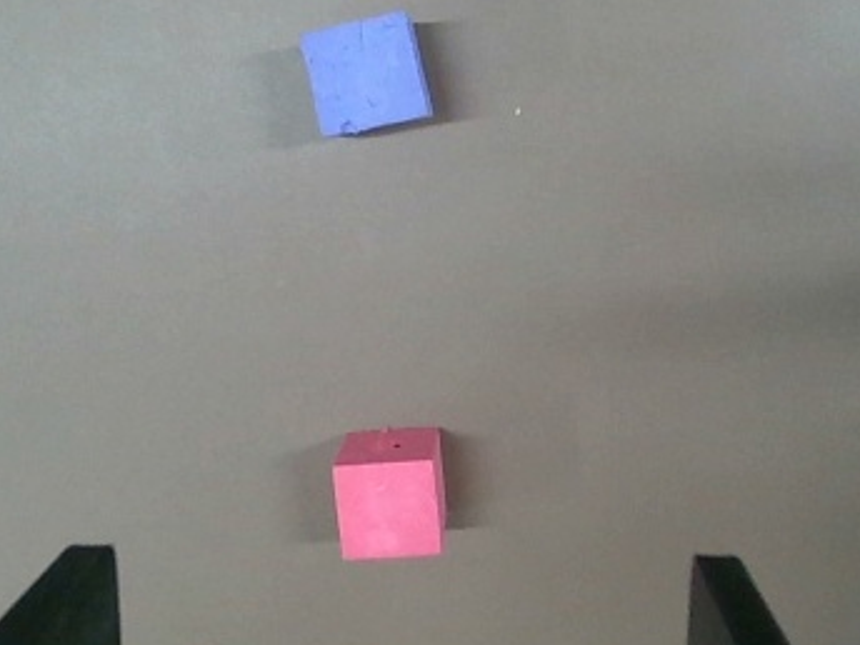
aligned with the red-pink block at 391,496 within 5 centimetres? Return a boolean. false
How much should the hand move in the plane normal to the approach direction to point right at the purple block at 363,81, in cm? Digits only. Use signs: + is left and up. 4.9, 11.9
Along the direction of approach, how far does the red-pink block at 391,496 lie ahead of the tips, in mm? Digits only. 401
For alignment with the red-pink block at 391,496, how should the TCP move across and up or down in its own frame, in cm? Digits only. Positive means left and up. 3.6, -12.3
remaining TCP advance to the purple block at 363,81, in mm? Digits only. 392
